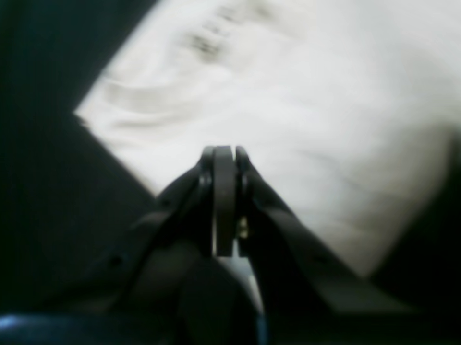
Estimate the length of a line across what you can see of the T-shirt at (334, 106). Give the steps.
Real size ≈ 23.8 cm
Opposite edges: (135, 29), (453, 152)
Size in pixels = √((453 - 135)² + (152 - 29)²) = 341 px
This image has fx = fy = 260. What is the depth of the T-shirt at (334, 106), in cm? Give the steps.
Distance = focal length · real size / size in pixels = 260 · 23.8 / 341 = 18.1 cm
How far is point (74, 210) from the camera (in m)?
0.207
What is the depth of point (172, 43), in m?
0.204
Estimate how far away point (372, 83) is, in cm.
15.9
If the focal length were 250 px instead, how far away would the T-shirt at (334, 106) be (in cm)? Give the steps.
Distance = focal length · real size / size in pixels = 250 · 23.8 / 341 = 17.4 cm
